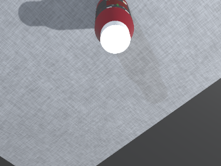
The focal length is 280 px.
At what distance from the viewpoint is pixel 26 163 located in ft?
1.634

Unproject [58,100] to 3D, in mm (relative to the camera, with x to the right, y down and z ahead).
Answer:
(-80, 27, 435)

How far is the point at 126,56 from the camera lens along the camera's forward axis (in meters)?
0.401

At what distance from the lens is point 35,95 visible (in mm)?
429

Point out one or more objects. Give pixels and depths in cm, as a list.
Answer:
- bottle [113, 24]: 27.5 cm

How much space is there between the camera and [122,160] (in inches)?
19.66

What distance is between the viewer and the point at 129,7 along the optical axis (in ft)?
1.201

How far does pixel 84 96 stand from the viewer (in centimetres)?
43.2

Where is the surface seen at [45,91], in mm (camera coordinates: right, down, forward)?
(-98, 13, 426)

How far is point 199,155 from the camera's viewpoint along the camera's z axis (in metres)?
0.498

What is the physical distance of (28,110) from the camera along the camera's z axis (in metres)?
0.442
